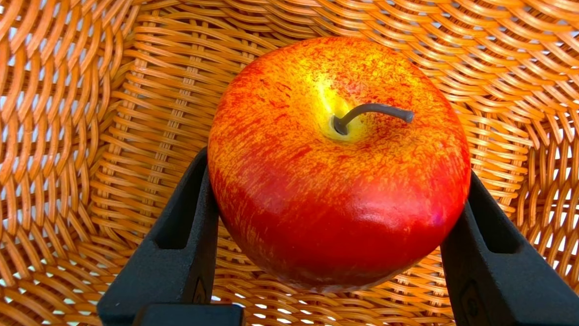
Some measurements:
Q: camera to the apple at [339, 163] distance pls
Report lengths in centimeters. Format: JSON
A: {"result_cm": 7.4}
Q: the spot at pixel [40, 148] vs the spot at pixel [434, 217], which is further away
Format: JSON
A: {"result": "spot at pixel [40, 148]"}
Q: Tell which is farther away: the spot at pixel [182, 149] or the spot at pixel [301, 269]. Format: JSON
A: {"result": "spot at pixel [182, 149]"}
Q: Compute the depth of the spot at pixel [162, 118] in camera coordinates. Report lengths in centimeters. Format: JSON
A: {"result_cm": 16.5}
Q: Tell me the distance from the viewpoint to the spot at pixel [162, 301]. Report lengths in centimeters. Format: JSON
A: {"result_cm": 6.4}
